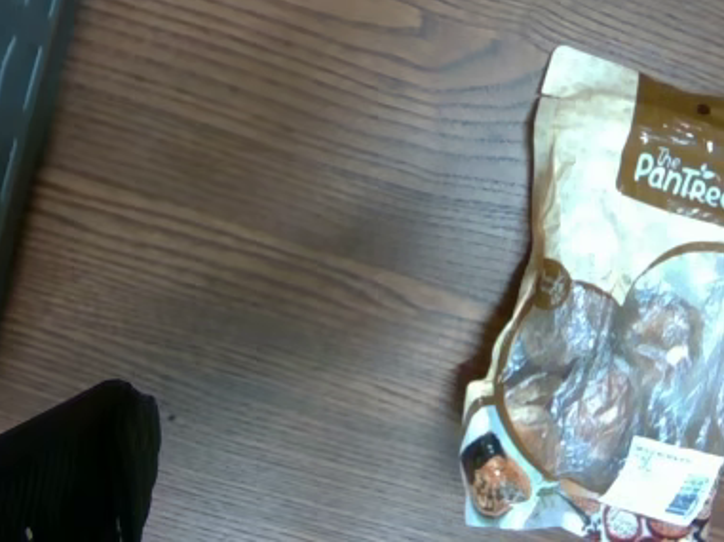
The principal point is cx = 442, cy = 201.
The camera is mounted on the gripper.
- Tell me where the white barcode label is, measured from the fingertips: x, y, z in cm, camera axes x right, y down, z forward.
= (10.1, 9.7, 18.5)
